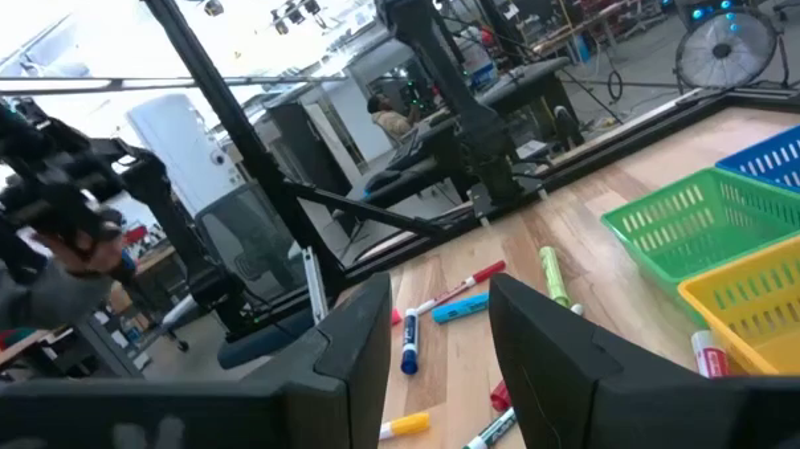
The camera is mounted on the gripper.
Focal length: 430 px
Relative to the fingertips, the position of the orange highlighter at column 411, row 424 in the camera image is lower.
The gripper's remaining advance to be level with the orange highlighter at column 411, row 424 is 0.193 m.
